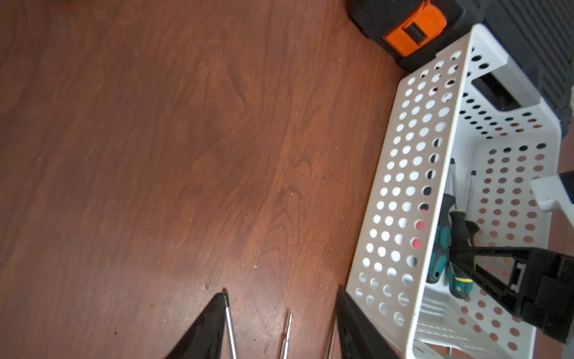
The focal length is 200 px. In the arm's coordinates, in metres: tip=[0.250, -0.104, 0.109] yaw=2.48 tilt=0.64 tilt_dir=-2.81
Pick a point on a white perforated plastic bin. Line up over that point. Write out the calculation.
White perforated plastic bin: at (445, 122)
Spot straight below the gripper: (239, 249)
Offset right in the picture ≈ 0.172 m
Offset up in the picture ≈ 0.108 m
Picture right, in the arm's axes = (cos(yaw), sin(yaw)) = (cos(2.48), sin(2.48)) = (-0.789, 0.614)
Picture up, in the arm's axes = (-sin(yaw), cos(yaw)) = (-0.614, -0.789)
Move = offset right × picture right + offset up × picture up = 0.172 × (-0.789, 0.614) + 0.108 × (-0.614, -0.789) = (-0.202, 0.020) m
Target = tip + move = (0.250, -0.104) + (-0.202, 0.020) = (0.048, -0.084) m
Distance to move = √((-0.202)² + 0.020²) = 0.203 m
Already lined up (within 0.02 m)? 0.203 ≥ 0.02, so no
